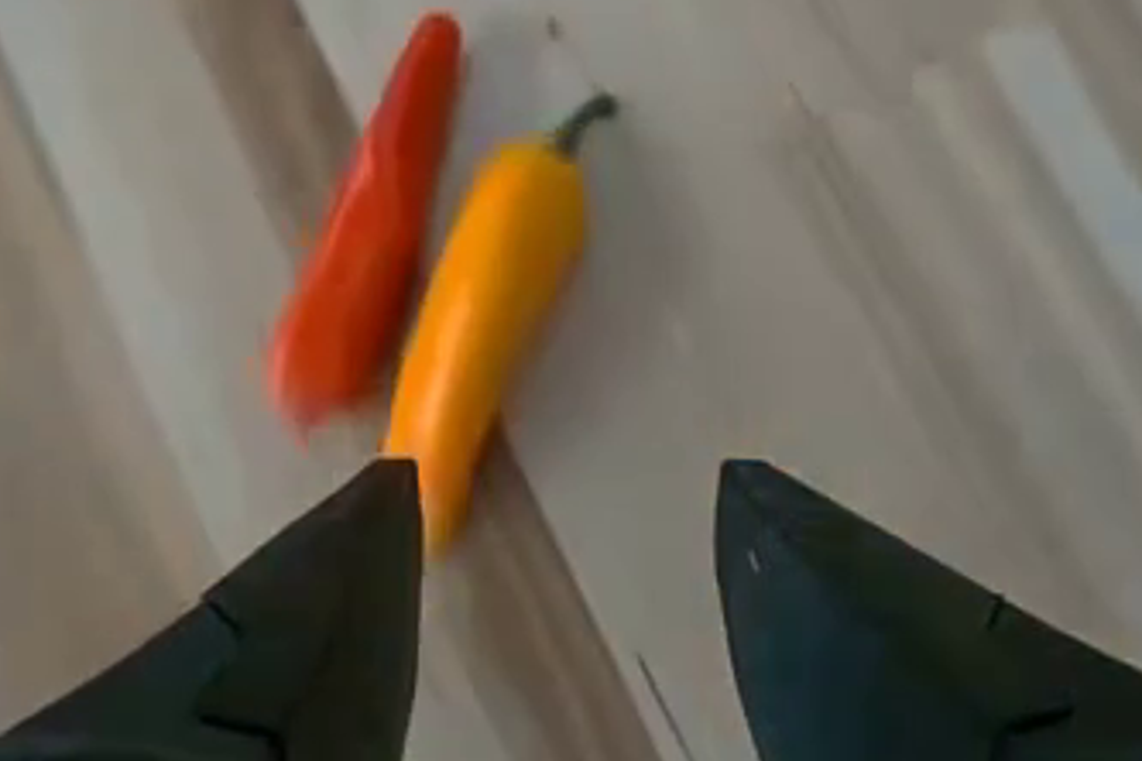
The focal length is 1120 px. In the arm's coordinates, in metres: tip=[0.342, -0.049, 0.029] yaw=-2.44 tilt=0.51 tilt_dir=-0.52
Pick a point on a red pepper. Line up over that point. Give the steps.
Red pepper: pixel (365, 262)
Where the gripper would land: (614, 505)
Error right in the picture ~ -0.033 m
Error up in the picture ~ 0.033 m
Picture right, in the arm's axes = (cos(yaw), sin(yaw)) = (cos(-2.44), sin(-2.44)) = (-0.764, -0.645)
Picture up, in the arm's axes = (-sin(yaw), cos(yaw)) = (0.645, -0.764)
Move = error right * picture right + error up * picture up = -0.033 * (-0.764, -0.645) + 0.033 * (0.645, -0.764) = (0.046, -0.004) m
Goal = tip + move = (0.342, -0.049) + (0.046, -0.004) = (0.388, -0.053) m
Length of the move = sqrt(0.046**2 + (-0.004)**2) = 0.046 m
Lined up to begin with (within 0.02 m)? 0.046 >= 0.02, so no
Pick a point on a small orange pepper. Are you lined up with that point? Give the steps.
Small orange pepper: pixel (481, 317)
Where the gripper would land: (614, 505)
Error right in the picture ~ -0.015 m
Error up in the picture ~ 0.024 m
Picture right, in the arm's axes = (cos(yaw), sin(yaw)) = (cos(-2.44), sin(-2.44)) = (-0.764, -0.645)
Picture up, in the arm's axes = (-sin(yaw), cos(yaw)) = (0.645, -0.764)
Move = error right * picture right + error up * picture up = -0.015 * (-0.764, -0.645) + 0.024 * (0.645, -0.764) = (0.027, -0.009) m
Goal = tip + move = (0.342, -0.049) + (0.027, -0.009) = (0.369, -0.058) m
Length of the move = sqrt(0.027**2 + (-0.009)**2) = 0.028 m
Lined up (within 0.02 m)? 0.028 >= 0.02, so no
